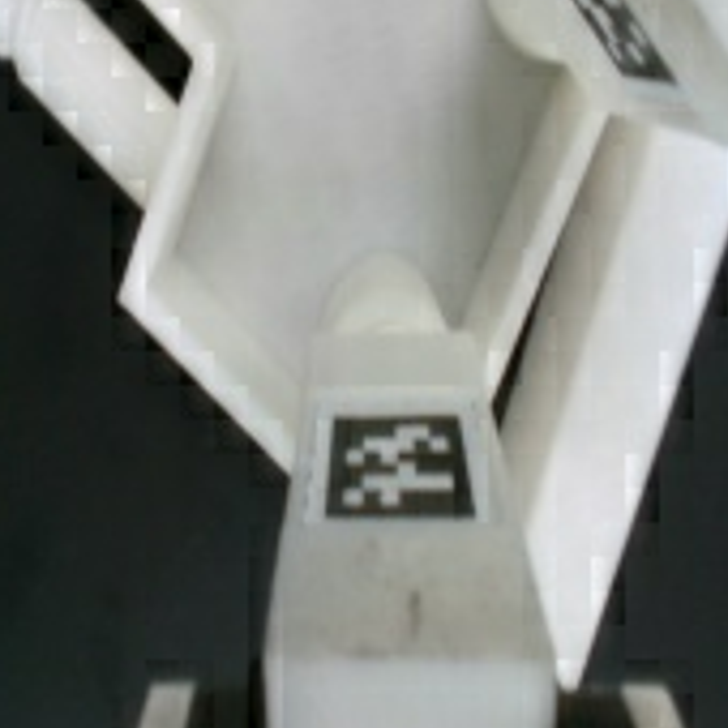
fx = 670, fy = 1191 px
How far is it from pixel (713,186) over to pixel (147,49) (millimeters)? 124 millimeters.
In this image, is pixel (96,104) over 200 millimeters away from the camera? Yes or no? No.
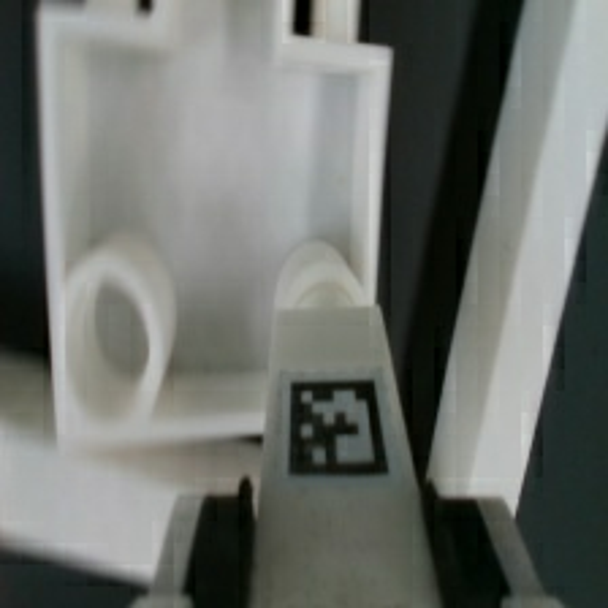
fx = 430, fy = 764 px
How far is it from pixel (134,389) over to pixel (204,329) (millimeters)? 28 millimeters.
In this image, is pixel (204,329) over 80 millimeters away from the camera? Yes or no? Yes.
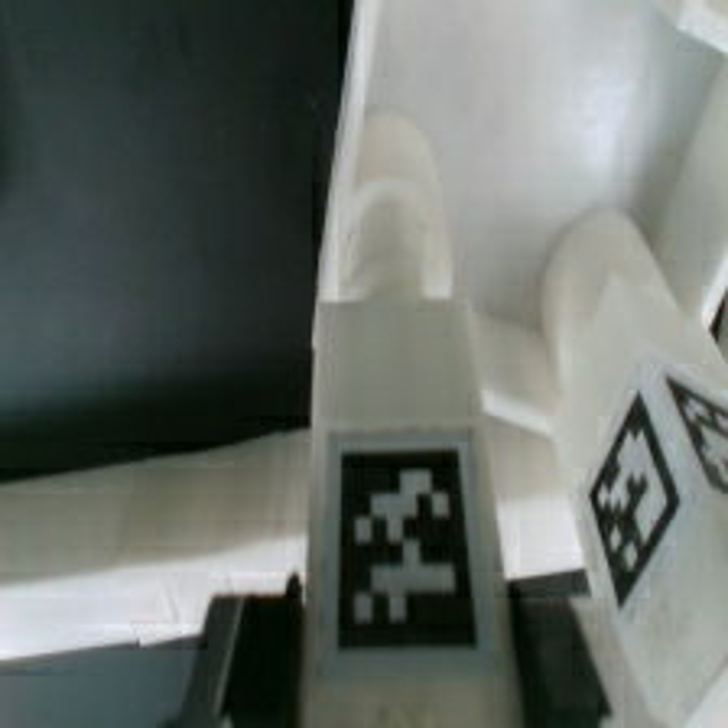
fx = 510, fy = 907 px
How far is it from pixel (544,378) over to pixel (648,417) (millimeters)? 47 millimeters.
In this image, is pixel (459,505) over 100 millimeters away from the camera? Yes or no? No.
